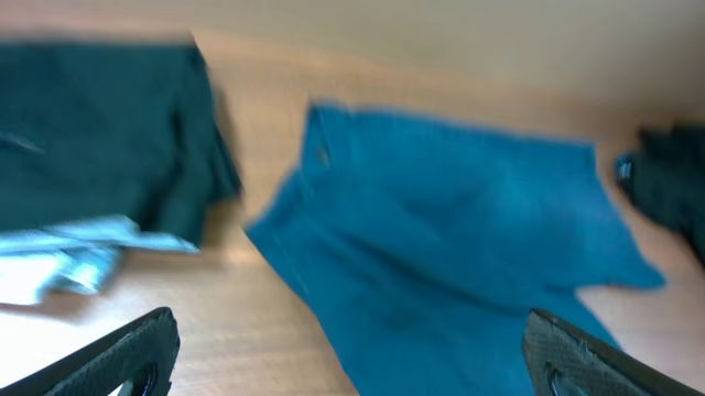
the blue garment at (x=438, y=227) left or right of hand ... right
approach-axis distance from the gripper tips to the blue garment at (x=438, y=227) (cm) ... 30.0
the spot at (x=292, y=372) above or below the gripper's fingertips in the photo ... below
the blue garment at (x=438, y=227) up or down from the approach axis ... down
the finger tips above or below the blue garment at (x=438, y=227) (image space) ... below
